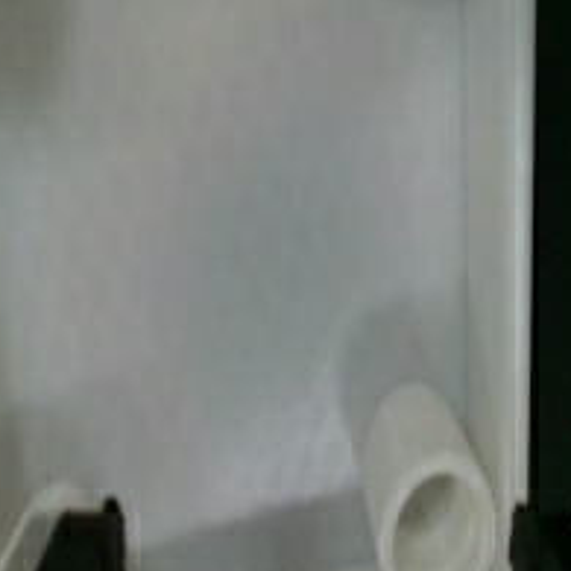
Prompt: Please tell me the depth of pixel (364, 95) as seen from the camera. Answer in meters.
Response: Approximately 0.135m.

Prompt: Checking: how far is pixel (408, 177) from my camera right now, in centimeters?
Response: Pixel (408, 177) sits about 14.0cm away.

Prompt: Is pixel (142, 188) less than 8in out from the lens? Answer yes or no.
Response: yes

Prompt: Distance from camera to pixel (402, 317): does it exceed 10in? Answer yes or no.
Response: no

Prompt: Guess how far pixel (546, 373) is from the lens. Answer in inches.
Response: Looks like 6.1in.

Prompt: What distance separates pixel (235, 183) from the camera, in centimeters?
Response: Somewhere near 13.6cm.

